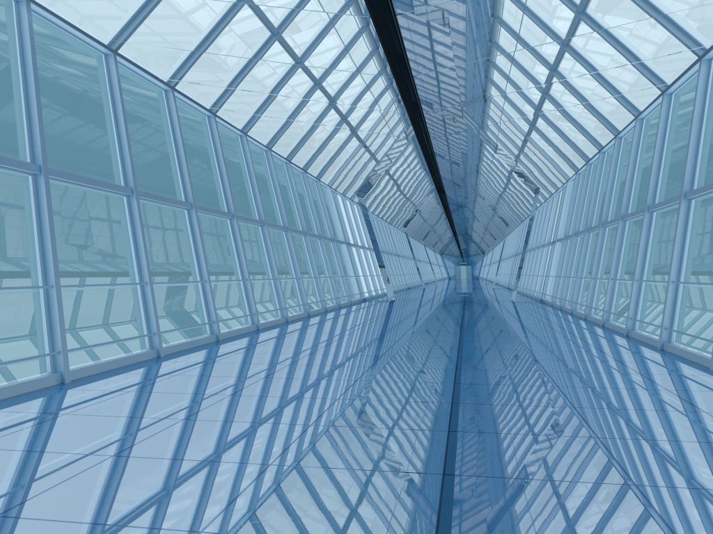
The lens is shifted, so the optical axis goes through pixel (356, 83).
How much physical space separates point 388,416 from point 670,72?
8.19 metres

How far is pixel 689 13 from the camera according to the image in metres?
7.62

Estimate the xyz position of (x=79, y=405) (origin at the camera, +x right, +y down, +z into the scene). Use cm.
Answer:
(-236, 275, 504)

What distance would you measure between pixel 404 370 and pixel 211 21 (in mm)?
4678

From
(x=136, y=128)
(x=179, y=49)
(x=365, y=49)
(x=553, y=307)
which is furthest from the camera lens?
(x=136, y=128)

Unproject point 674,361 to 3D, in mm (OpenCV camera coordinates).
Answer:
(4037, 3532, 7488)

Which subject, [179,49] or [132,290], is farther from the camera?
[132,290]

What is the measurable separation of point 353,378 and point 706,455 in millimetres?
3538

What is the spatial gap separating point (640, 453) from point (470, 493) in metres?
1.37

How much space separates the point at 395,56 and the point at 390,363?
3.83 metres

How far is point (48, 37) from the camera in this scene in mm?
46888

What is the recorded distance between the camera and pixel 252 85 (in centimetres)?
989

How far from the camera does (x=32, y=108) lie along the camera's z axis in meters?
7.11

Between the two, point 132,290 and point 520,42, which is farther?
point 132,290

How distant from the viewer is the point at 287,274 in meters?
29.1

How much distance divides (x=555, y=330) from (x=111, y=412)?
30.0 ft

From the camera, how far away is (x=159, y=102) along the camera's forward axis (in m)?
40.5

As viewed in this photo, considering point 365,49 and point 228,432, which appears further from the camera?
point 365,49

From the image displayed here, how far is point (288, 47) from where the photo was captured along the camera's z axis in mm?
7488

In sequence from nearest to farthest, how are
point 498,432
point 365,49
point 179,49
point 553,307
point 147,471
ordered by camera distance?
point 147,471
point 498,432
point 365,49
point 179,49
point 553,307

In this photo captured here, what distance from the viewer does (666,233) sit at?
23.5 m

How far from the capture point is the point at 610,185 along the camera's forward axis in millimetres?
15081

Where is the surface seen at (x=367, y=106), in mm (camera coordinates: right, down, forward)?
(178, 383, 9741)
